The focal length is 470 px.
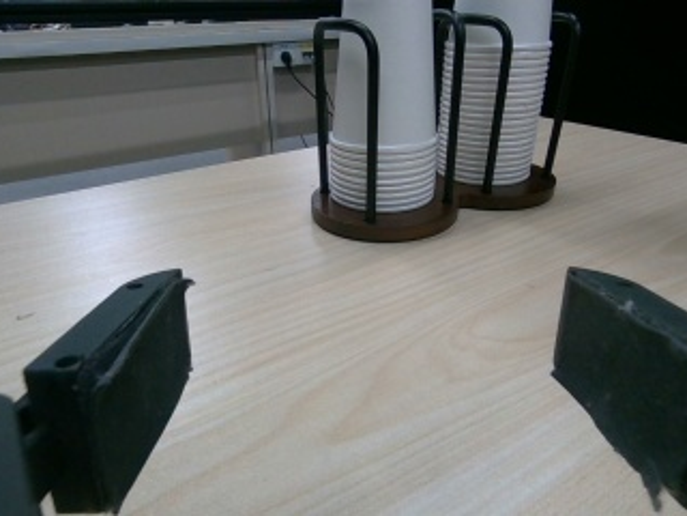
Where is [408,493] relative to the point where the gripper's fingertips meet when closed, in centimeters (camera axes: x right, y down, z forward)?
(1.2, 6.6, 3.1)

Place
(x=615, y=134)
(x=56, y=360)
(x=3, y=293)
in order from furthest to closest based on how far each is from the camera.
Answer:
(x=615, y=134), (x=3, y=293), (x=56, y=360)

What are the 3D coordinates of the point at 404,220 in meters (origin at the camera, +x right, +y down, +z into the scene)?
(0.040, -0.024, 0.303)

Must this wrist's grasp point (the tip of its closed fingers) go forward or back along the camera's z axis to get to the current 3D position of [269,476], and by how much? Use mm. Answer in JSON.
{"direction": "forward", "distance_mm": 37}

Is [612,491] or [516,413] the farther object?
[516,413]

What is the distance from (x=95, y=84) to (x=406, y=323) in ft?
4.793

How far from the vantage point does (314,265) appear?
27.5cm

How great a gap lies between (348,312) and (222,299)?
0.220ft

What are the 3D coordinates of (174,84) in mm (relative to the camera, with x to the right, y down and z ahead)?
(-529, -543, 1451)

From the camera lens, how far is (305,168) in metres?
0.442

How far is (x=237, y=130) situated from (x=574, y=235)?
4.807 feet

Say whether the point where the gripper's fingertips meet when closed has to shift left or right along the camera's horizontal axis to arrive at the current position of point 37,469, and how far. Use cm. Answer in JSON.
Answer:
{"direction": "left", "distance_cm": 4.9}

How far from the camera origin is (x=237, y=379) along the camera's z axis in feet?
0.625

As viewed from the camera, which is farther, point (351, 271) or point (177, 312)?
point (351, 271)

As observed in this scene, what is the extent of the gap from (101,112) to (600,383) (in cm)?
158.7

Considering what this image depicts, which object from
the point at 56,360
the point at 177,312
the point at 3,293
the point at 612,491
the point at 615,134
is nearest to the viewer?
the point at 56,360

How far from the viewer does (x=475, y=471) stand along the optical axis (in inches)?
5.96

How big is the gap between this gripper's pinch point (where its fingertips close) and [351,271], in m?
0.154

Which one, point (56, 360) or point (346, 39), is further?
point (346, 39)

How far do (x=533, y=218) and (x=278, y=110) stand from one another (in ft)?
4.656

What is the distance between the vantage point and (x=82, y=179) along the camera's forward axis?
4.722 feet

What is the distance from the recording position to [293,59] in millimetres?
1544

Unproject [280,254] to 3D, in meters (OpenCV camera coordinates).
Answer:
(-0.039, -0.002, 0.288)

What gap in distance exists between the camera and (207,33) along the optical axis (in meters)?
1.355

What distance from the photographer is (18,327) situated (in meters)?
0.222

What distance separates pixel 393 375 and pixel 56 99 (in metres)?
1.497

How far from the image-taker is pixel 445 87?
1.142 feet
